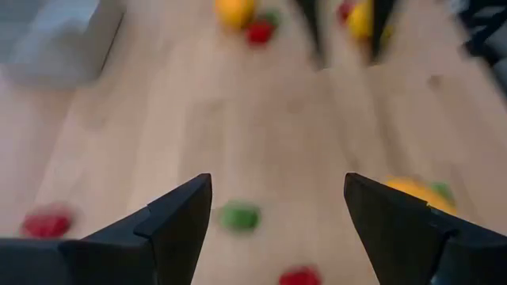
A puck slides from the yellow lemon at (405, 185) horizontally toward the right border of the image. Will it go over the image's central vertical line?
No
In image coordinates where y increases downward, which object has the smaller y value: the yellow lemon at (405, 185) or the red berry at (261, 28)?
The red berry
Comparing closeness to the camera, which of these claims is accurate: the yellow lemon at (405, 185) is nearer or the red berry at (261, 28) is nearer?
The yellow lemon is nearer
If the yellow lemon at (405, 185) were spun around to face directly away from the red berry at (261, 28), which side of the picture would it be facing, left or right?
Right
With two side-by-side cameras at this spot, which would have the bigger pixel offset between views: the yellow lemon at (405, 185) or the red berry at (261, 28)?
The yellow lemon
